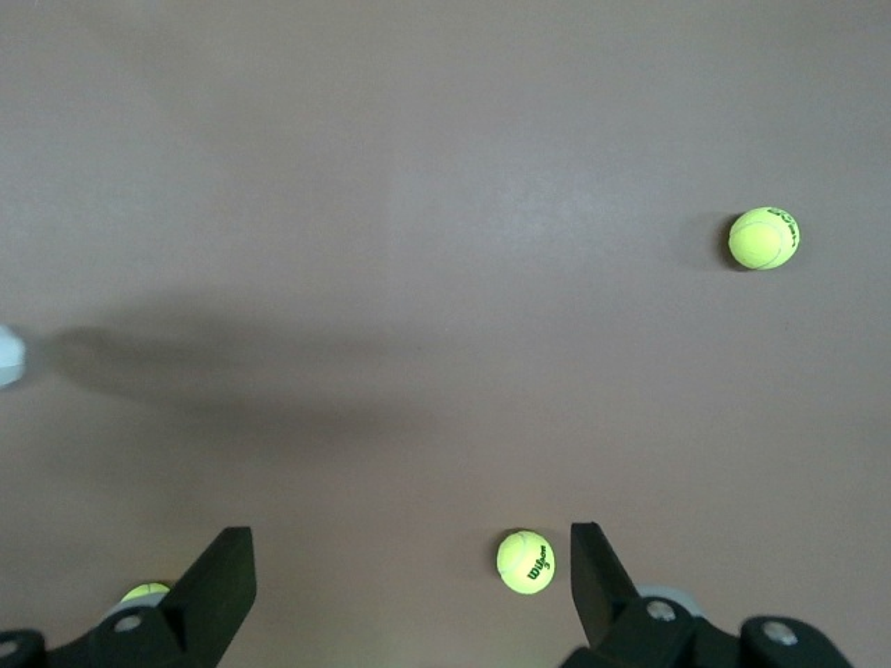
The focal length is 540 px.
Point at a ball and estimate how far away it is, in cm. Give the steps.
Position in the image: (766, 235)
Edge pixels: (764, 208), (764, 269)
Apparent span = 269 − 208 = 61 px
True span ≈ 6.5 cm
Depth = focal length × true span / apparent span = 540 × 6.5 / 61 = 57.5 cm
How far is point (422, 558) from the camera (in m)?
0.67
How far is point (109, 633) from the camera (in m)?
0.10
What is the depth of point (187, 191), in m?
0.61
